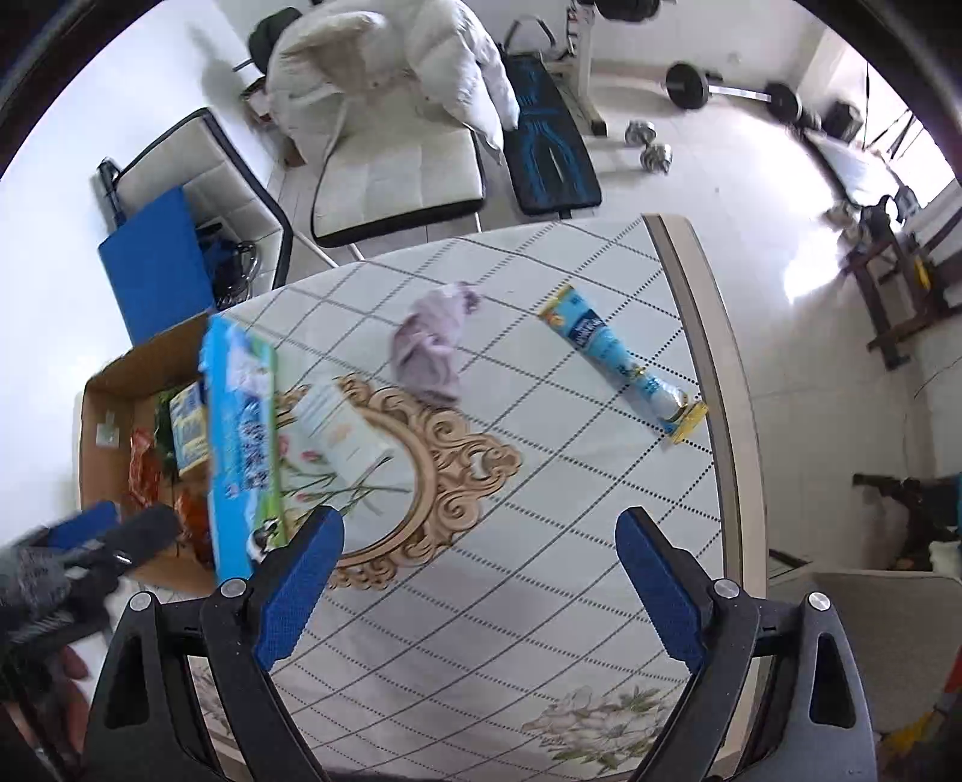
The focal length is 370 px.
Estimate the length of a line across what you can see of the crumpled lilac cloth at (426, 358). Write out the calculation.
Actual size: about 10.6 cm
Edges: (418, 400), (442, 286)
Apparent size = sqrt((442 - 418)^2 + (400 - 286)^2) = 116 px
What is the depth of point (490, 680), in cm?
28.9
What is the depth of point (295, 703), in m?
0.303
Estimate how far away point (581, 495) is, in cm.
31.0
